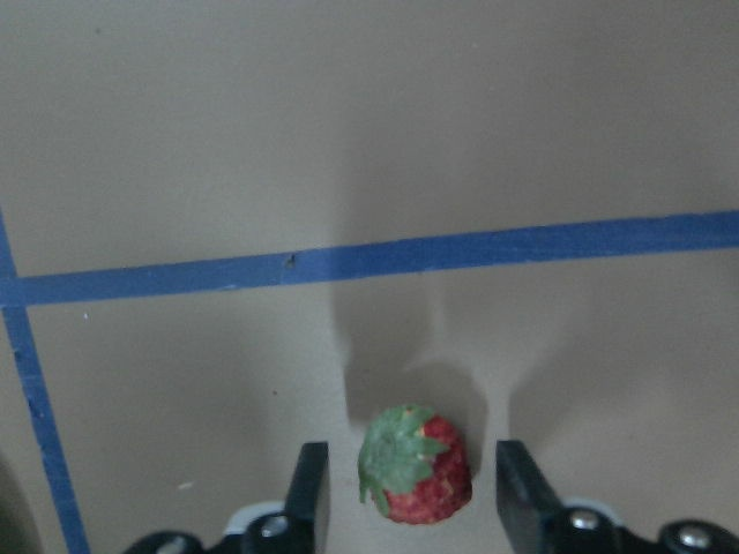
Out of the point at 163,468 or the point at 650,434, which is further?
the point at 163,468

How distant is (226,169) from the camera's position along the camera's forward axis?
0.526ft

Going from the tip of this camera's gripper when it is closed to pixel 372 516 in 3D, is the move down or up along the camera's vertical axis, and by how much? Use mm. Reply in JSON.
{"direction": "down", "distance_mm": 20}

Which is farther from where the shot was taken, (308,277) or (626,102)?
(308,277)

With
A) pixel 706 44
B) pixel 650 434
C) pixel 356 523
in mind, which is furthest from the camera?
pixel 356 523

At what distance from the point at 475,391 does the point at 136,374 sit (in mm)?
112

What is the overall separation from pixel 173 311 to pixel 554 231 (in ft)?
0.392

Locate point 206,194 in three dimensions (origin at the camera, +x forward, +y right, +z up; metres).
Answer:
(0.163, -0.050, 0.026)

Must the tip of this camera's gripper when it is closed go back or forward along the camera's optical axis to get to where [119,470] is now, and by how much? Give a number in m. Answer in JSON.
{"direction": "forward", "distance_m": 0.029}

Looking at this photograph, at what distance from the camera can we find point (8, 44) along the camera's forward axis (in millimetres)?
164

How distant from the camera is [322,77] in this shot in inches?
5.90

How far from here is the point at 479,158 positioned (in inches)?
5.78

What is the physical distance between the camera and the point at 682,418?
0.151 metres

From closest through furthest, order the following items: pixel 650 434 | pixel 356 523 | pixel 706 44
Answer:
pixel 706 44
pixel 650 434
pixel 356 523

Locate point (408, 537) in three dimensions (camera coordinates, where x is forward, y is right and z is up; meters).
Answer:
(0.174, 0.012, -0.084)

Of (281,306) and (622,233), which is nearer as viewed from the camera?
(622,233)

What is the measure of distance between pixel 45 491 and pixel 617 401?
20.1cm

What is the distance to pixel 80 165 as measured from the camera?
0.169 meters

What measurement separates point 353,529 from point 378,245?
0.312ft

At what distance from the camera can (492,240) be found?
0.493ft

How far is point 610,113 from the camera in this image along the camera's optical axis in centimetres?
13.9

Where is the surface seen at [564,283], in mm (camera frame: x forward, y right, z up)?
(149, 54, -1)

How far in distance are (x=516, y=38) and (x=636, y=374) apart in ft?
0.320

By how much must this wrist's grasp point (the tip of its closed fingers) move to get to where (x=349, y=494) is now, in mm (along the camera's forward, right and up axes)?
(14, -19, -13)

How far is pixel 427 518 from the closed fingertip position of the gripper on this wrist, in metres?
0.020

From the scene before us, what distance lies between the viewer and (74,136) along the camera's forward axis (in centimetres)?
16.8

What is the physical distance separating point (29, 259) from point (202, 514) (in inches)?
4.15
